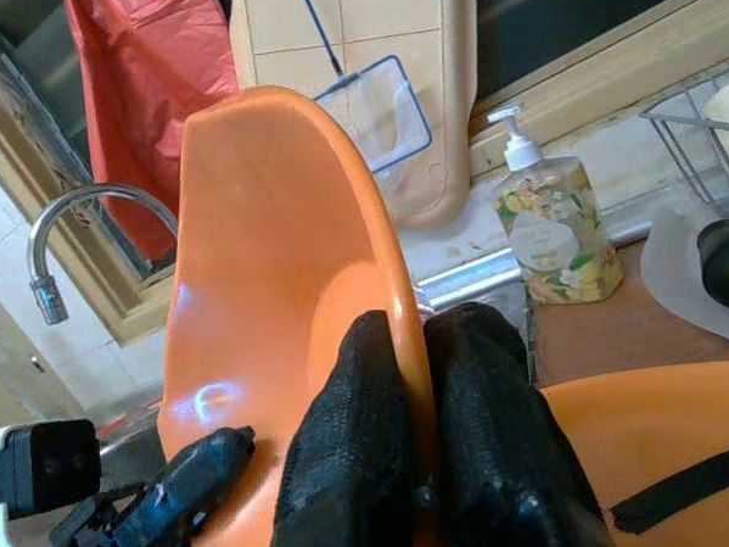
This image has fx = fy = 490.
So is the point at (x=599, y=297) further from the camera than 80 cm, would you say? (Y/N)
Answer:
N
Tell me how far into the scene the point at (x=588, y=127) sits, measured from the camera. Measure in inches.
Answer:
Its depth is about 19.8 in.
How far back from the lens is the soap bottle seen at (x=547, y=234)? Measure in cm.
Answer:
It's 42.4 cm away.
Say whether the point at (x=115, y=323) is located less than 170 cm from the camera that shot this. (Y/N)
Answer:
Y
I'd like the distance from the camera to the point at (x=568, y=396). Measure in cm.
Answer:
I'd say 28.0 cm.
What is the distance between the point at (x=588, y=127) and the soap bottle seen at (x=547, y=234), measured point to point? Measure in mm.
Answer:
Just about 161 mm.
